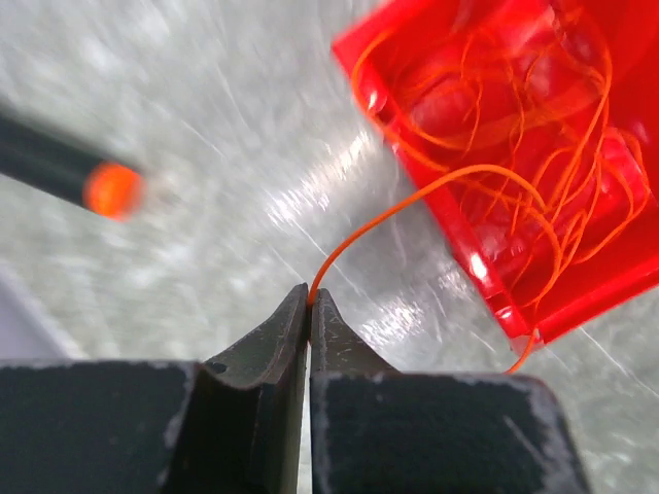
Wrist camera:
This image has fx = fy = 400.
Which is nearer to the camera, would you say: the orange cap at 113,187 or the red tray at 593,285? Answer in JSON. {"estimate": "red tray"}
